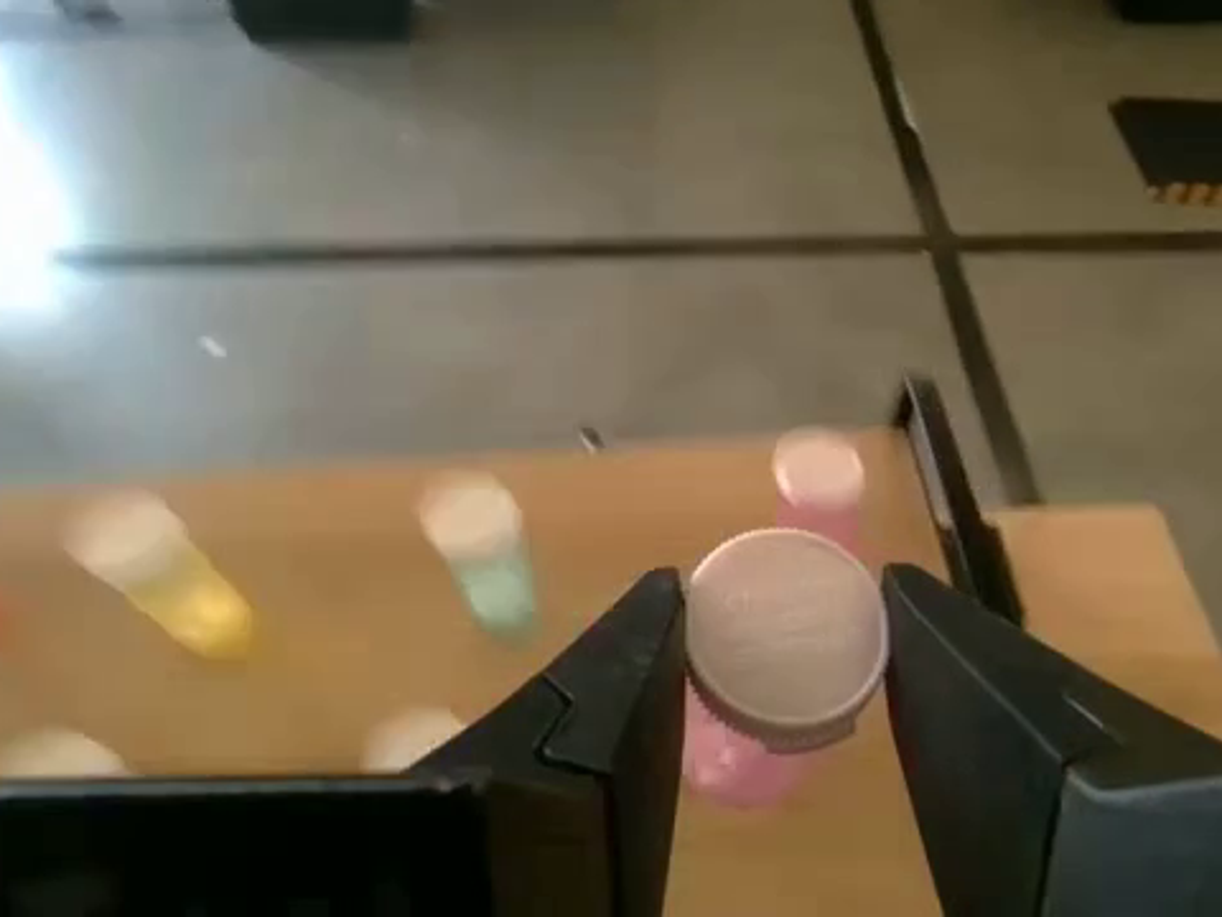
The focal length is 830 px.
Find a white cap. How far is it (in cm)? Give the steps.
Location: (787, 620)
Edge pixels: (787, 531), (787, 750)
Apparent span = 750 - 531 = 219 px
Real span ≈ 2.6 cm
Distance = focal length · real span / apparent span = 830 · 2.6 / 219 = 9.9 cm
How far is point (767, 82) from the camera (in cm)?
240.8
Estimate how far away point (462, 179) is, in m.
2.036
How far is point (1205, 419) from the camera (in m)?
1.689
